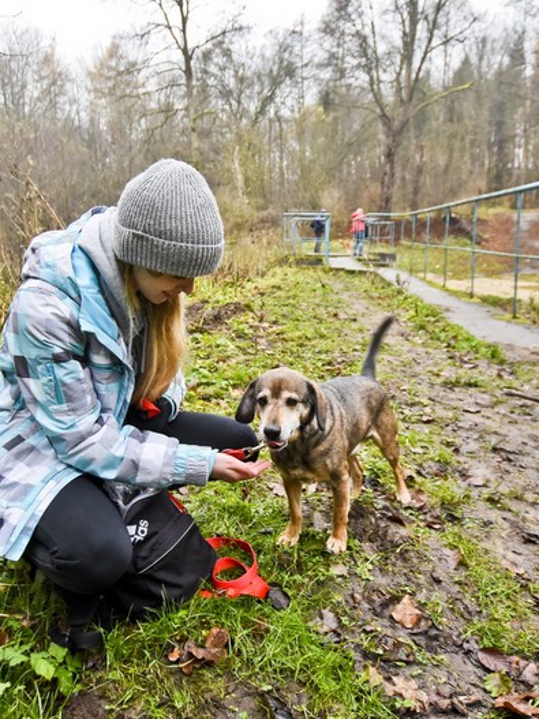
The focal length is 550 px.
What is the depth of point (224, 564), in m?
2.38
